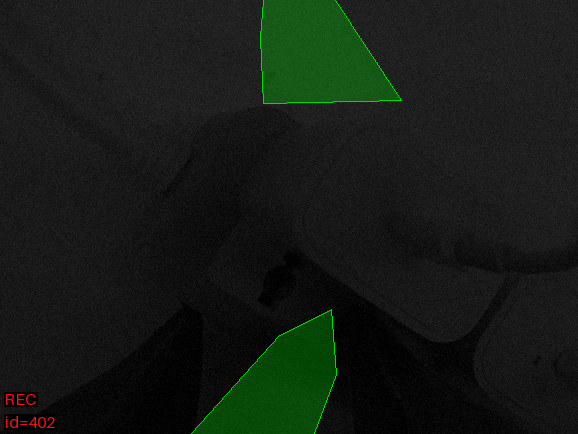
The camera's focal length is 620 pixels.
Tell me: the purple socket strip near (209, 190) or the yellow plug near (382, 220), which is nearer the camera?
the yellow plug
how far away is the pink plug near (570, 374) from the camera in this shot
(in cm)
11.0cm
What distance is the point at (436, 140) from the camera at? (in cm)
18.5cm
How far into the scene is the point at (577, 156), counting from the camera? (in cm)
20.2cm
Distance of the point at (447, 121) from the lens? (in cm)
18.5cm
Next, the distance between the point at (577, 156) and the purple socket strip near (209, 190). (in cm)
13.2cm
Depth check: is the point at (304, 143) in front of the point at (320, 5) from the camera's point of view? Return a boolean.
true
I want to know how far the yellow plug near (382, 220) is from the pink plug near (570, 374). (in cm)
4.6cm
